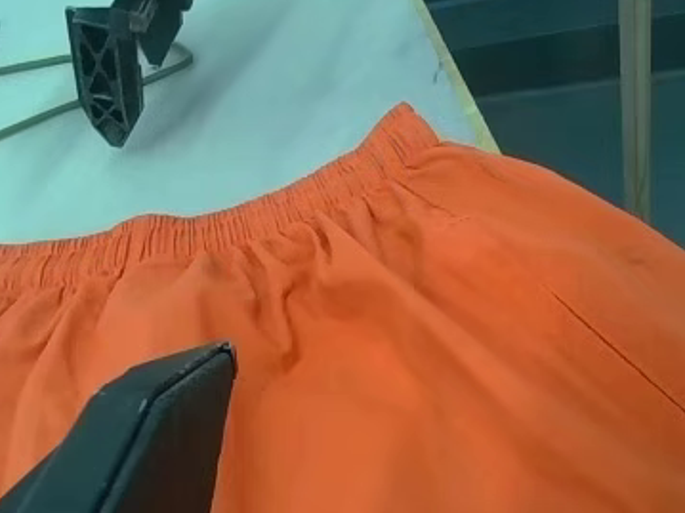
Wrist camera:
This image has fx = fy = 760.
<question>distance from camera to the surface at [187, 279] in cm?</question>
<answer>~27.8cm</answer>
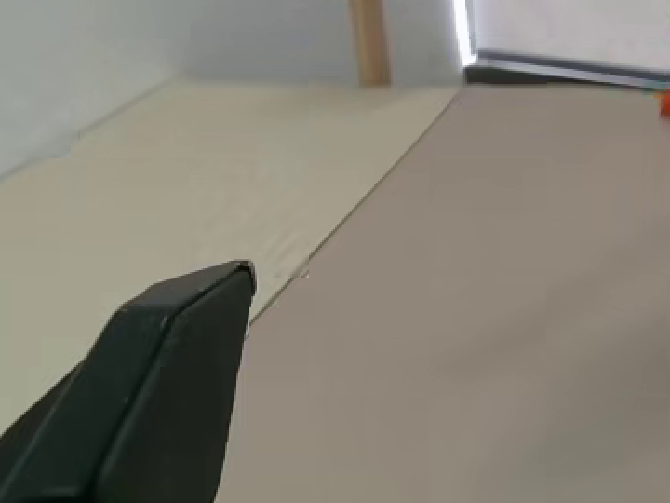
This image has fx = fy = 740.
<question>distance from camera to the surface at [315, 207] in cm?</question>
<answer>~58.8cm</answer>
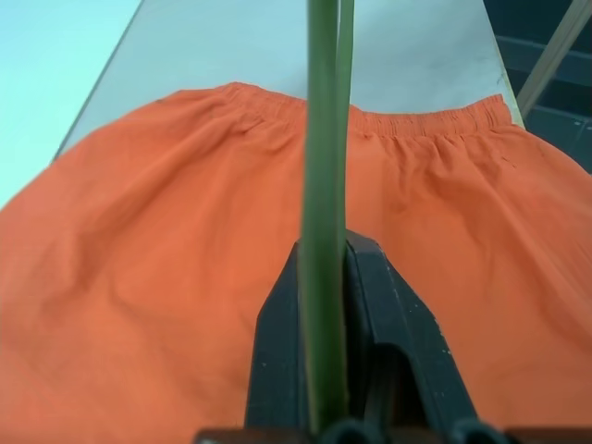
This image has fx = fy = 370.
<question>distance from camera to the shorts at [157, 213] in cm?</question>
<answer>~24.3cm</answer>
